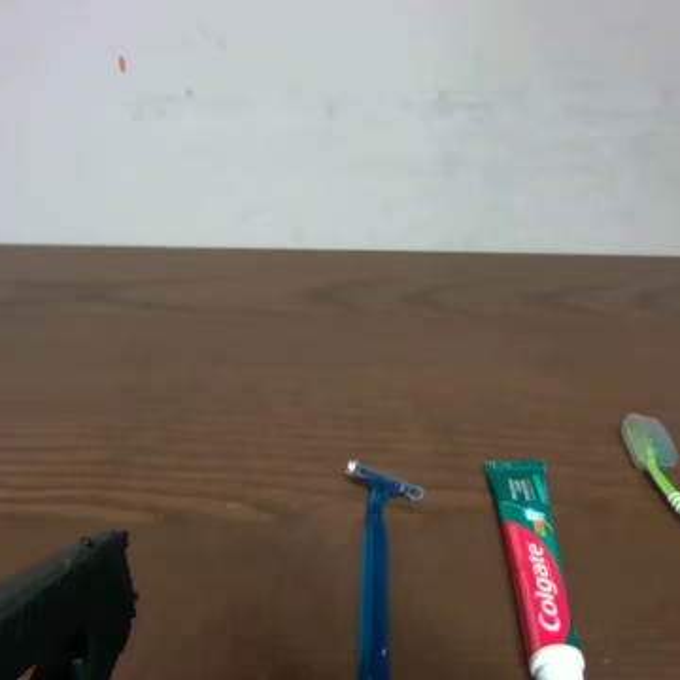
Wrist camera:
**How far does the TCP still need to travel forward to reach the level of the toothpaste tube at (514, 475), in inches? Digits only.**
8.0

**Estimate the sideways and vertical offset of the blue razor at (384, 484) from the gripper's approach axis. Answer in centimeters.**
1.4 to the left; 14.8 down

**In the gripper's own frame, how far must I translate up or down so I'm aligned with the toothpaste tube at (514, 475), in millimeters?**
145 down

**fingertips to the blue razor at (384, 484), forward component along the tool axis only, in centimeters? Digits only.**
19.9

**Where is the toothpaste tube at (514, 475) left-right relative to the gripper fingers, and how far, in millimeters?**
58 to the right

